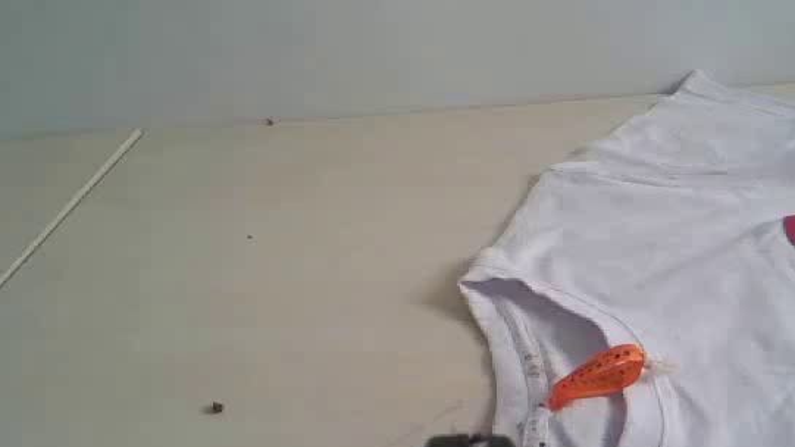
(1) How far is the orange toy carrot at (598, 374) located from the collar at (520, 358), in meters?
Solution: 0.053
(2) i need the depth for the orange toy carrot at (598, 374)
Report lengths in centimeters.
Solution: 34.4
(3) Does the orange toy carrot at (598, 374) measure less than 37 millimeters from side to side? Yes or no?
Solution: Yes.
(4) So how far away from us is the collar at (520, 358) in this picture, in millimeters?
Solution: 385
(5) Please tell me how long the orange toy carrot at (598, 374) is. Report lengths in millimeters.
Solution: 52
